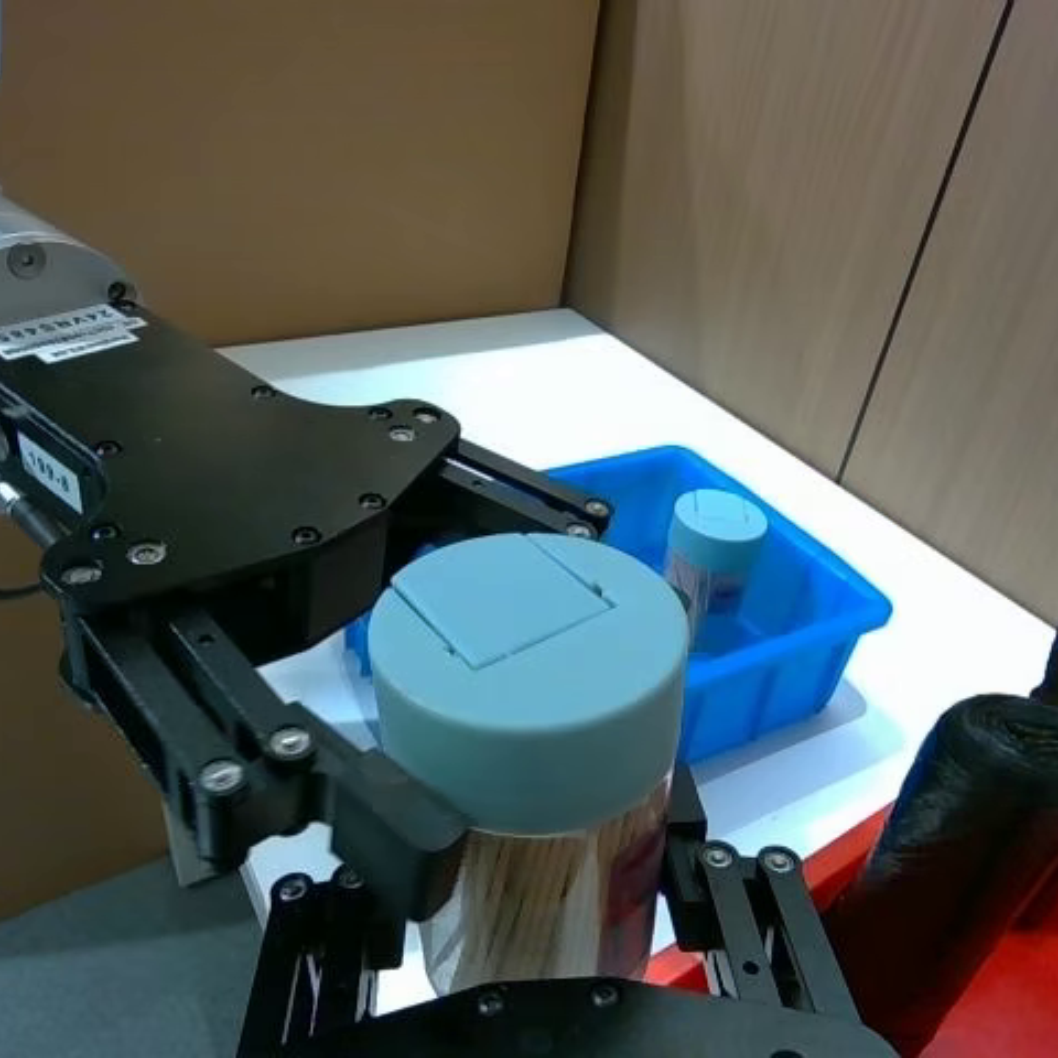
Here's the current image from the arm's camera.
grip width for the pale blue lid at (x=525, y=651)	4.2 cm.
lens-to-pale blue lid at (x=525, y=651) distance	12.0 cm.
